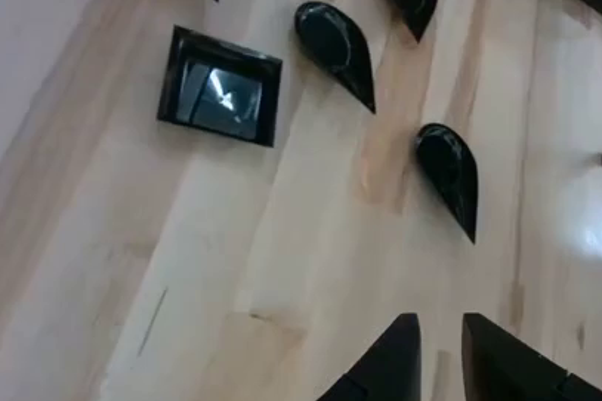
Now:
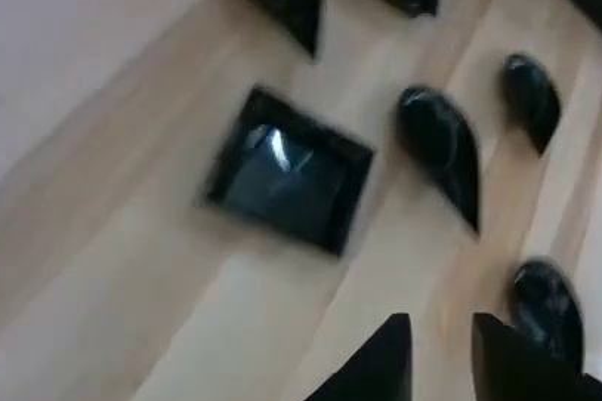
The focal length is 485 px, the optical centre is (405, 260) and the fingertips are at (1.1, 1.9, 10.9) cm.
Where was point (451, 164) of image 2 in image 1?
[349, 62]
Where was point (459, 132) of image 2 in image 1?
[350, 35]
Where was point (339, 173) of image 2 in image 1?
[258, 85]
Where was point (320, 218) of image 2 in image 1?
[250, 121]
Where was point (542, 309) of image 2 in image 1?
[442, 167]
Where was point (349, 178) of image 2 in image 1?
[267, 87]
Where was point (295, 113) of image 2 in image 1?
[212, 44]
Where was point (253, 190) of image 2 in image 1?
[194, 109]
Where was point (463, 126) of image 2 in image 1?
[354, 29]
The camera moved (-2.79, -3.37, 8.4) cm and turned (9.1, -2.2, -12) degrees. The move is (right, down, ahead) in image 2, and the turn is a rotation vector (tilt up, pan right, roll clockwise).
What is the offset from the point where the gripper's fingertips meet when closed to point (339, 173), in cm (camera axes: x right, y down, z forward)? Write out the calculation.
Same point in image 1: (258, 85)
Lens distortion: small, but the point shifts too little to triangulate reliably
Depth by eye ≈ 22.4 cm
Right of the camera = (x - centre x) * depth / focal length = (339 - 405) * 22.4 / 485 = -3.0 cm
Down from the camera = (y - centre y) * depth / focal length = (173 - 260) * 22.4 / 485 = -4.0 cm
From the fingertips = (right, down, depth) - fingertips = (-3.0, -4.0, 22.4) - (1.1, 1.9, 10.9) = (-4.1, -5.9, 11.5) cm
Is that point where the fingertips would close? no
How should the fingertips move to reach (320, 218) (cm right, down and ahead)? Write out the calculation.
Same point in image 1: (250, 121)
Lens distortion: small
Corrected for the turn = (250, 121) rotated by (-9.1, 2.2, 12) degrees = (298, 176)
Shift in y = 176 - 218 = -42 px
Pixels from centre = 176 - 260 = -84 px
Depth = (focal length * move down - pixels from centre * move ahead) / shift = (485 * (-3.37) - (-84) * 8.4) / (-42) = (-1634.45 - (-705.6)) / (-42) = -928.85 / (-42) = 22.1 cm
Right of the camera = (x - centre x) * depth / focal length = (320 - 405) * 22.1 / 485 = -3.9 cm
Down from the camera = (y - centre y) * depth / focal length = (218 - 260) * 22.1 / 485 = -1.9 cm
From the fingertips = (right, down, depth) - fingertips = (-3.9, -1.9, 22.1) - (1.1, 1.9, 10.9) = (-5.0, -3.8, 11.2) cm
Is that point where the fingertips would close? no
